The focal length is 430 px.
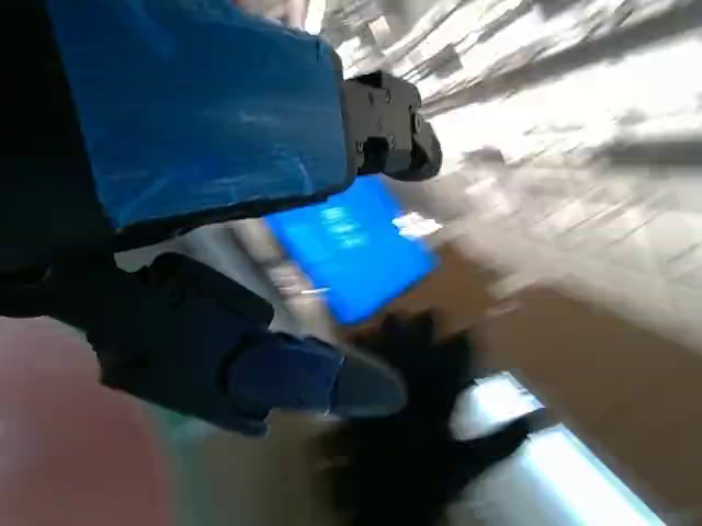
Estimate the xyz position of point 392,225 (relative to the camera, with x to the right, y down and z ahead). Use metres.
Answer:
(0.139, -0.132, 1.408)

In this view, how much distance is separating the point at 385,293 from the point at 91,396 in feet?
3.822

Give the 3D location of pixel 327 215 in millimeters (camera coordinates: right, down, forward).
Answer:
(-69, -157, 1345)

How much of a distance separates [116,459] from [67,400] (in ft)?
0.189

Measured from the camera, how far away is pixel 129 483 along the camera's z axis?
31.1 cm

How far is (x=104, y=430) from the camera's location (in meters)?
0.324

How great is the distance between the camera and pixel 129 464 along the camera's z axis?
0.319 meters

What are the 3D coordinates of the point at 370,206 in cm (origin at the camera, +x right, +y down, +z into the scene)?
(6.6, -18.9, 137.8)

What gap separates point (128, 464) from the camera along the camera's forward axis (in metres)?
0.319

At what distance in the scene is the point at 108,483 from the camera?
1.010 feet

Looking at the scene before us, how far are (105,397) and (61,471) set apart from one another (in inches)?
2.16

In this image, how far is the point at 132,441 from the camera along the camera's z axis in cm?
32.7

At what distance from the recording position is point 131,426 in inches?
13.04

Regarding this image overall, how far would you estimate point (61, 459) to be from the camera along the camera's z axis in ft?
1.000

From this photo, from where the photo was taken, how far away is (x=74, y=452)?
310 mm

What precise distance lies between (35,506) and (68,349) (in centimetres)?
10.5
